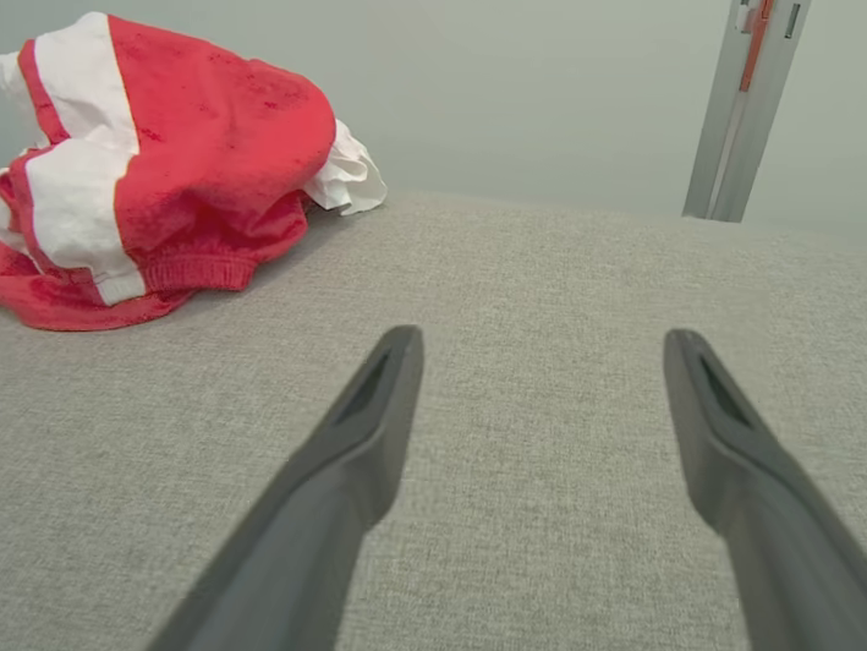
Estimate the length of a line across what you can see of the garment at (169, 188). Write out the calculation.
Actual span ≈ 15.9 cm
Edge pixels: (129, 323), (213, 46)
Span in the image = √((213 - 129)² + (323 - 46)²) = 289 px
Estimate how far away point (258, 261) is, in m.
0.32
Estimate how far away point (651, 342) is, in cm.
30.5
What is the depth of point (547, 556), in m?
0.20
